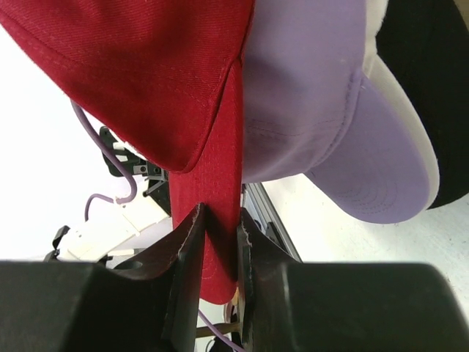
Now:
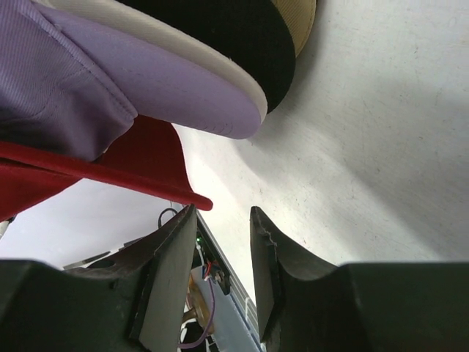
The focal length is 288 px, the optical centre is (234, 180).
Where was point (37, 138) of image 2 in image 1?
moved
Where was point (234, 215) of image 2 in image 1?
[340, 240]
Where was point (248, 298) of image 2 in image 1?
hidden
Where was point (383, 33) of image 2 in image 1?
out of view
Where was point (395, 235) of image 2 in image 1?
out of view
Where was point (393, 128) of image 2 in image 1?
out of view
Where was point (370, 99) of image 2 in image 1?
out of view
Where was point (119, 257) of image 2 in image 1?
on the gripper
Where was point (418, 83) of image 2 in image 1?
out of view
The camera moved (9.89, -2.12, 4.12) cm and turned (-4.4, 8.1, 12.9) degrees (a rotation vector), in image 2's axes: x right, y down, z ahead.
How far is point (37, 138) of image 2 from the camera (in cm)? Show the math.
Same point in image 1: it moved, so can't triangulate
Estimated depth ≈ 11.3 cm
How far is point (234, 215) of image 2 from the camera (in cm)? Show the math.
Same point in image 1: (340, 240)
Lens distortion: small
Corrected for the turn = (340, 240) rotated by (4.4, -8.1, -12.9) degrees = (303, 196)
Parallax in x = 303 − 234 = 69 px
Pixels from centre = 303 − 234 = 69 px
Depth = (focal length × move right − pixels from centre × move ahead) / parallax = (288 × 9.89 − 69 × 4.12) / 69 = (2848.32 − 284.28) / 69 = 2564.04 / 69 = 37.2 cm
